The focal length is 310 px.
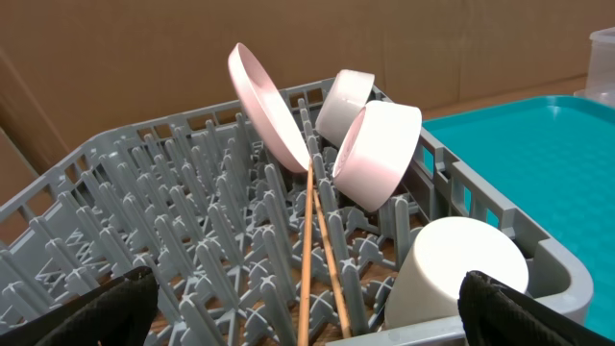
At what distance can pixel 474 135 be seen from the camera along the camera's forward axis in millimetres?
478

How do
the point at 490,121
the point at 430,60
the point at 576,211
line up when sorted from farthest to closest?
the point at 430,60 → the point at 490,121 → the point at 576,211

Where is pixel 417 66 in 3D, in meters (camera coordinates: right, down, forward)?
(0.202, -0.199, 0.579)

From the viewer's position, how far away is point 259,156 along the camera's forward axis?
50.4 centimetres

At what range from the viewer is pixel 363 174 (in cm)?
28.5

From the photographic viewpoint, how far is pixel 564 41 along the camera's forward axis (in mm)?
574

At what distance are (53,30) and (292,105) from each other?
429mm

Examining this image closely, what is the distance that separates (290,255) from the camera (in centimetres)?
31.6

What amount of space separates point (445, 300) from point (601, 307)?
17.2 centimetres

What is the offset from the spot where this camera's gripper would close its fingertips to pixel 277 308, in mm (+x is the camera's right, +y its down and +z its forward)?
(-20, 55, 109)

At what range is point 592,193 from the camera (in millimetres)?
326

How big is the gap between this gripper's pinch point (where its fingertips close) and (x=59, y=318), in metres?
0.060

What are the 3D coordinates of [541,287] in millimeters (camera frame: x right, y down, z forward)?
(129, 63, 171)

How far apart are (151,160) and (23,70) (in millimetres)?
283

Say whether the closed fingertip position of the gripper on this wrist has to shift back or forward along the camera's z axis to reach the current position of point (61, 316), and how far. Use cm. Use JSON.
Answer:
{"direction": "back", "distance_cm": 3.2}

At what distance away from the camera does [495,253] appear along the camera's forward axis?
0.165 m

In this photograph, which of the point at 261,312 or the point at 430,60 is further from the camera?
the point at 430,60

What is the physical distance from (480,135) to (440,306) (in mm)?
398

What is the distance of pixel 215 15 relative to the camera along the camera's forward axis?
1.710ft

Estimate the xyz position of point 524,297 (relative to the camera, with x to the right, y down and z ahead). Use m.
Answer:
(0.052, 0.030, 0.074)

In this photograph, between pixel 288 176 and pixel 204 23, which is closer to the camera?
pixel 288 176

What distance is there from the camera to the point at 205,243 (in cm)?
24.7

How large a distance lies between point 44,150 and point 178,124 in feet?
1.088

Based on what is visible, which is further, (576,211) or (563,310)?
(576,211)

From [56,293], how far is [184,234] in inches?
5.54

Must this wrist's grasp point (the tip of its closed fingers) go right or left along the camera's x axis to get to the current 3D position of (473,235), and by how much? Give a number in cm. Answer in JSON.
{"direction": "right", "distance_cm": 9.4}

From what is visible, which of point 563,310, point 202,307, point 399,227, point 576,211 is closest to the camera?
point 563,310
